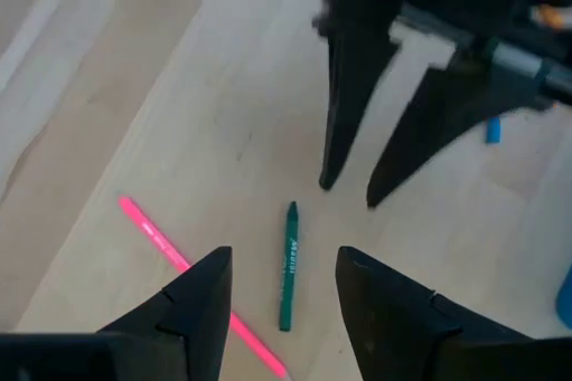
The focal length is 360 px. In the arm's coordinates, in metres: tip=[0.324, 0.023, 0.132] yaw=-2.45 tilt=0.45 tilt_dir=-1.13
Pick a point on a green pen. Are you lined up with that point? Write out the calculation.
Green pen: pixel (288, 266)
Going straight down, the gripper lands at: (243, 249)
Error right in the image: about 0.029 m
Error up in the image: about -0.011 m
Image right, in the arm's axes = (cos(yaw), sin(yaw)) = (cos(-2.45), sin(-2.45)) = (-0.770, -0.638)
Image up, in the arm's axes = (-sin(yaw), cos(yaw)) = (0.638, -0.770)
Move = error right * image right + error up * image up = 0.029 * (-0.770, -0.638) + (-0.011) * (0.638, -0.770) = (-0.029, -0.010) m
Target = tip + move = (0.324, 0.023) + (-0.029, -0.010) = (0.295, 0.013) m
Length of the move = sqrt((-0.029)^2 + (-0.010)^2) = 0.031 m
Lined up (within 0.02 m)? 0.031 >= 0.02, so no
